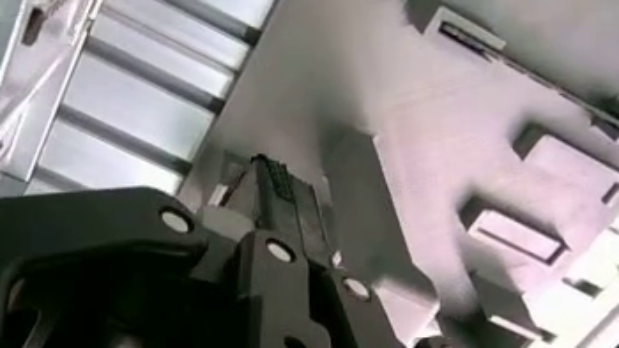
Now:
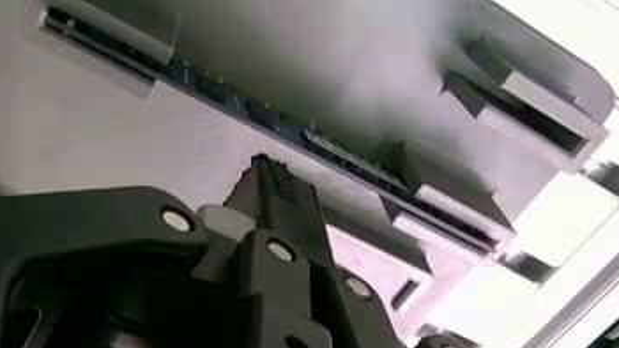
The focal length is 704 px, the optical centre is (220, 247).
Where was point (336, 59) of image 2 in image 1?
[579, 47]
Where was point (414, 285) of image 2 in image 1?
out of view
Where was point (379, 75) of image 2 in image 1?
[603, 56]
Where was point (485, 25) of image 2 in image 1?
out of view
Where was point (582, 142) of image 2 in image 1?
out of view
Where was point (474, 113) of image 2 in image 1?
out of view
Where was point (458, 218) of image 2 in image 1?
out of view
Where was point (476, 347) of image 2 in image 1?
out of view
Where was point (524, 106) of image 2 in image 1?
out of view
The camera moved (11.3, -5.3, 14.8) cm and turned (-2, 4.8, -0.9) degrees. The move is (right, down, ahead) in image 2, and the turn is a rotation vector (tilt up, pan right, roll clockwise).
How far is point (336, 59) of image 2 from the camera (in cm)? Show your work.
In image 1: (579, 47)
Lens distortion: small
Corrected for the turn = (579, 47) rotated by (2, -4.8, 0.9) degrees = (514, 33)
Parallax in x = 514 - 336 = 178 px
Pixels from centre = 514 - 220 = 294 px
Depth = (focal length · move right - pixels from centre · move ahead) / parallax = (704 · 11.3 - 294 · 14.8) / 178 = (7955.2 - 4351.2) / 178 = 3604 / 178 = 20.2 cm
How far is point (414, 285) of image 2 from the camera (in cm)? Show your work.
In image 1: out of view, so can't triangulate
Estimated depth ≈ 22.4 cm
